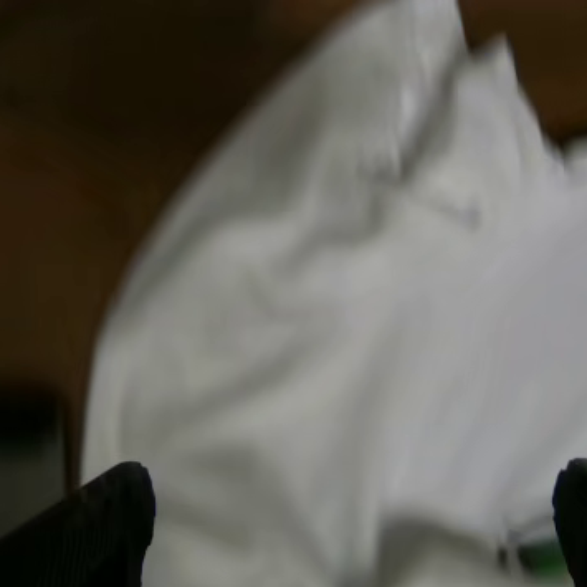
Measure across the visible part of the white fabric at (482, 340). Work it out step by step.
Physical size ≈ 24.4 cm
Opposite edges: (482, 52), (482, 544)
Size in pixels = 544 - 52 = 492 px
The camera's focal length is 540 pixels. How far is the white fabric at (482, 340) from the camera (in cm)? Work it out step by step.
Depth = focal length * physical size / size in pixels = 540 * 24.4 / 492 = 26.8 cm
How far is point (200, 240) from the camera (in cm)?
23.6
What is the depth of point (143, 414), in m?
0.229
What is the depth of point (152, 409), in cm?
23.0
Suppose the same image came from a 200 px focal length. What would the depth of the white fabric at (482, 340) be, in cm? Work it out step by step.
Depth = focal length * physical size / size in pixels = 200 * 24.4 / 492 = 9.9 cm
